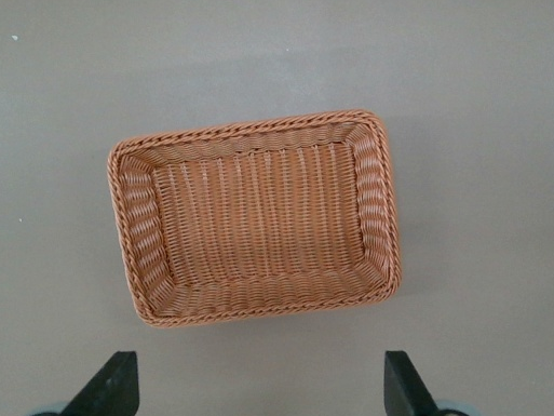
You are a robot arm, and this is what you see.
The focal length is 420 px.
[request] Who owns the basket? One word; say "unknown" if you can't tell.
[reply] Unknown
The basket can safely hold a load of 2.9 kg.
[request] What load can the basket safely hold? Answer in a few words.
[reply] 2.9 kg
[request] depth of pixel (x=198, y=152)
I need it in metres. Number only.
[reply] 0.541
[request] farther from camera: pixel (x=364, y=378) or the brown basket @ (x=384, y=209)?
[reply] pixel (x=364, y=378)
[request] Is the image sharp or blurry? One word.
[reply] Sharp
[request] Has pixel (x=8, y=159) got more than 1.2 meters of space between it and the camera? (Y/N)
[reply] N
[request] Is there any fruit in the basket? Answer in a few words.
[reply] No, it's empty.
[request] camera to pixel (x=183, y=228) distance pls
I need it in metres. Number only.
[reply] 0.573
